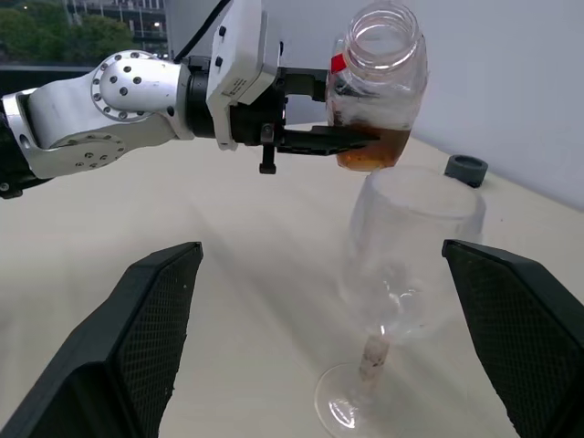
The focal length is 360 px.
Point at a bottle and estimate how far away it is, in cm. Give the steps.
Pixel: (378, 77)
Edge pixels: (328, 76), (421, 95)
Span in pixels = √((421 - 328)² + (95 - 76)²) = 95 px
True span ≈ 6.5 cm
Depth = focal length × true span / span in pixels = 360 × 6.5 / 95 = 24.6 cm
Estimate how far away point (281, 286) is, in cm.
37.4
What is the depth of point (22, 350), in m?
0.287
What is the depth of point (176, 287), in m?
0.083
